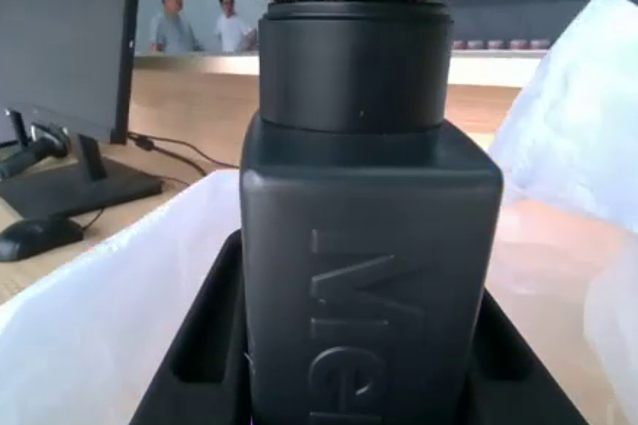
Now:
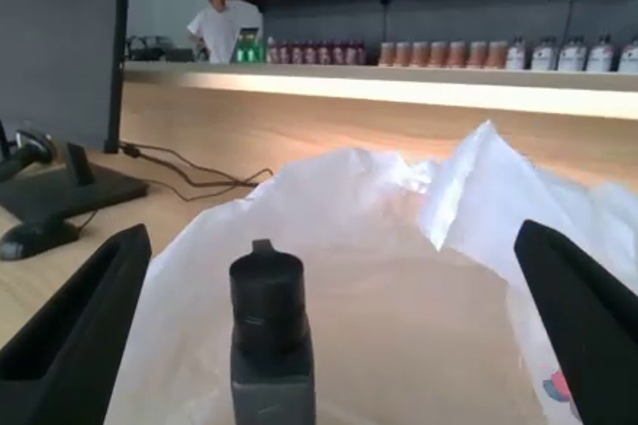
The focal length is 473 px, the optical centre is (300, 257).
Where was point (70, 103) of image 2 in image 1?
[76, 89]
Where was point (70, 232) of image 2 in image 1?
[74, 232]
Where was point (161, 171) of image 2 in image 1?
[177, 167]
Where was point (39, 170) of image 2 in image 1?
[53, 165]
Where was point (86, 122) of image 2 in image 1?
[92, 108]
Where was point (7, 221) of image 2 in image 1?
[10, 218]
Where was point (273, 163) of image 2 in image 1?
hidden
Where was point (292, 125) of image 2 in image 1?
hidden
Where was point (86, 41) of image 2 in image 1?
[94, 19]
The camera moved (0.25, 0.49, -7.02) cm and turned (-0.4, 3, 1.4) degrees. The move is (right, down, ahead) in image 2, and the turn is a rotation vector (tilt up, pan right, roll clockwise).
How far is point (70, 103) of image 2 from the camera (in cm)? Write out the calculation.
Same point in image 1: (76, 89)
Lens distortion: small
With the camera's turn undone = (76, 89) rotated by (0.4, -3, -1.4) degrees = (40, 87)
Shift in x = 40 - 70 = -30 px
Pixels from centre = 40 - 300 = -260 px
Depth = (focal length × move right - pixels from centre × move ahead) / shift = (473 × 0.25 - (-260) × (-7.02)) / (-30) = (118.25 - 1825.2) / (-30) = -1706.95 / (-30) = 56.9 cm
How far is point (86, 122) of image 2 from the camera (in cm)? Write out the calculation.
Same point in image 1: (92, 108)
Lens distortion: small
With the camera's turn undone = (92, 108) rotated by (0.4, -3, -1.4) degrees = (57, 106)
Shift in x = 57 - 86 = -29 px
Pixels from centre = 57 - 300 = -243 px
Depth = (focal length × move right - pixels from centre × move ahead) / shift = (473 × 0.25 - (-243) × (-7.02)) / (-29) = (118.25 - 1705.86) / (-29) = -1587.61 / (-29) = 54.7 cm
